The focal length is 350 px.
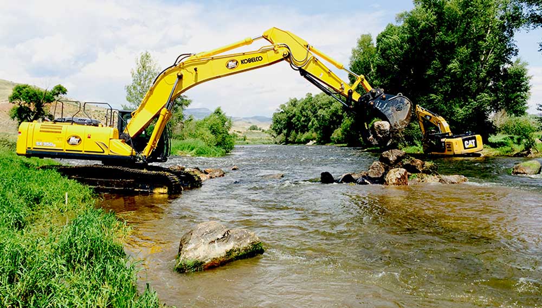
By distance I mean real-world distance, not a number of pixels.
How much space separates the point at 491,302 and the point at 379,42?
134ft

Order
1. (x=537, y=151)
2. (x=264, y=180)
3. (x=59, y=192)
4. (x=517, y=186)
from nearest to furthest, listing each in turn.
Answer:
(x=59, y=192) < (x=517, y=186) < (x=264, y=180) < (x=537, y=151)

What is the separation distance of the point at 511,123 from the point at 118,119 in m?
31.2

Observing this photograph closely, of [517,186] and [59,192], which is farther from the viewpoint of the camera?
[517,186]

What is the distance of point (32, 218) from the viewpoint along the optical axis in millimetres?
7062

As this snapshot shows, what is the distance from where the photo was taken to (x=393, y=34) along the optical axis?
37656 mm

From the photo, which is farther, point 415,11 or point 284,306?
point 415,11

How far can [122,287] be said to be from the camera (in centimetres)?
401

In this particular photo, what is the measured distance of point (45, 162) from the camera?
14797mm

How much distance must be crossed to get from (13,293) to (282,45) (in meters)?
10.2

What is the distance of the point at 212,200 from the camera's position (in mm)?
11391

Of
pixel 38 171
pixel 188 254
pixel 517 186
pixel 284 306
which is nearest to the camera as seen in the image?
pixel 284 306

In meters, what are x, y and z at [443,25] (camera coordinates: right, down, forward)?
(15.47, -11.53, 31.06)

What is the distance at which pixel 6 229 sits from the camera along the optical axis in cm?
529

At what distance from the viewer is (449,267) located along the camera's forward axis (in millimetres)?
5559

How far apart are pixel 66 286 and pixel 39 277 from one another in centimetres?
33

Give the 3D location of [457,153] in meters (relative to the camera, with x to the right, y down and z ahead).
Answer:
(8.92, -0.04, 16.50)

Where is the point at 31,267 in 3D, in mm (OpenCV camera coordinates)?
(-2838, 1340, 4098)

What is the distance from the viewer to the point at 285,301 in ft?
14.5

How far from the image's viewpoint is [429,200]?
11.1m

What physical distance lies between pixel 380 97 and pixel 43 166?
11733 mm

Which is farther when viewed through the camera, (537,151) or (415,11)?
(415,11)

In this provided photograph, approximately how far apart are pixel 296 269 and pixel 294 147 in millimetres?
54071
